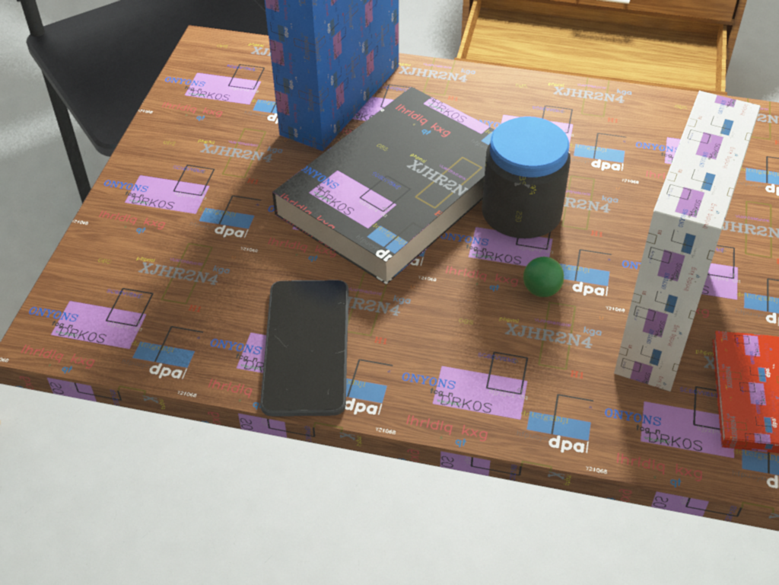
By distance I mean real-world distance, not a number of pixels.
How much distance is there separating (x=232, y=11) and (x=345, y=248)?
1.192 meters

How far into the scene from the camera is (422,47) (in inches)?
110.86

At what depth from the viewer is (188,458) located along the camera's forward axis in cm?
198.8

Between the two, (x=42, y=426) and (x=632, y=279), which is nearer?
(x=632, y=279)

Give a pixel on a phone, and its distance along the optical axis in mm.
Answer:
[306, 349], 1011 mm

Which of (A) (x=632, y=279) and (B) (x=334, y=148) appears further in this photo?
(B) (x=334, y=148)

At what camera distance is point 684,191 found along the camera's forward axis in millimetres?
855

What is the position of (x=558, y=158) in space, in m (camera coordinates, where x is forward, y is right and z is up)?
(1.046, 0.164, 0.130)

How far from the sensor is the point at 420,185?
1120 mm

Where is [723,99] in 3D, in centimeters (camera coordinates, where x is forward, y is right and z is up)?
(93.1, 28.8, 16.7)

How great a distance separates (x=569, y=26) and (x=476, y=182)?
151.1 centimetres

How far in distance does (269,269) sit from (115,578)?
3.158 ft

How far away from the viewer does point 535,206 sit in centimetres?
107.4

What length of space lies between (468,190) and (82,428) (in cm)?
118.5

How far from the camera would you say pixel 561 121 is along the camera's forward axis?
1.239m

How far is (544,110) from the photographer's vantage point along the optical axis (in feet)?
4.110

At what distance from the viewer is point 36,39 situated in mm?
2076

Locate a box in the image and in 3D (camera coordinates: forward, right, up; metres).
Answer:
[684,238], at (0.848, 0.232, 0.043)

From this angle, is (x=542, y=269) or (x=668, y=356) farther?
(x=542, y=269)
